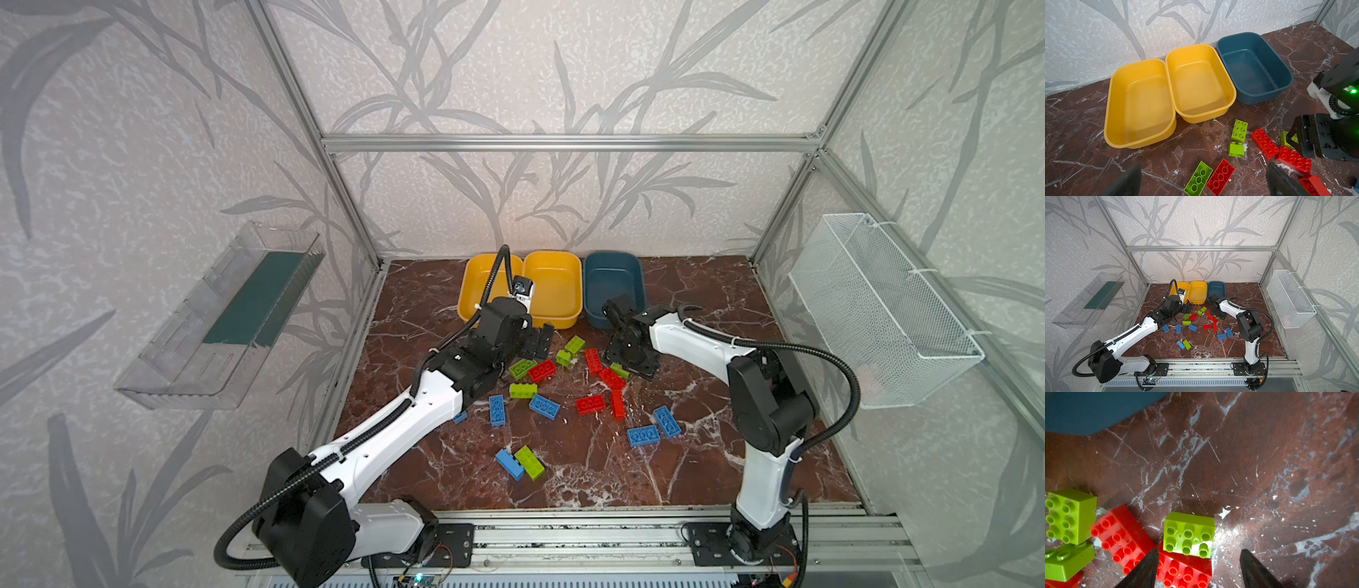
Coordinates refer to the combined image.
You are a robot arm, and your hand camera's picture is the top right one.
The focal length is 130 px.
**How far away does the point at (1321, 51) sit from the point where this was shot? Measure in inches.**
18.7 inches

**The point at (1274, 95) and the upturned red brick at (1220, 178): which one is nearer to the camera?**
the upturned red brick at (1220, 178)

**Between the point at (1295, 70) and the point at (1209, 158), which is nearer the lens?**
the point at (1209, 158)

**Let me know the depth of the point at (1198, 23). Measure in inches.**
17.9 inches

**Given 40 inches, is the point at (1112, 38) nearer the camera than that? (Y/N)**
Y

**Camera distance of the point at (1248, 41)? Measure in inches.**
18.2 inches

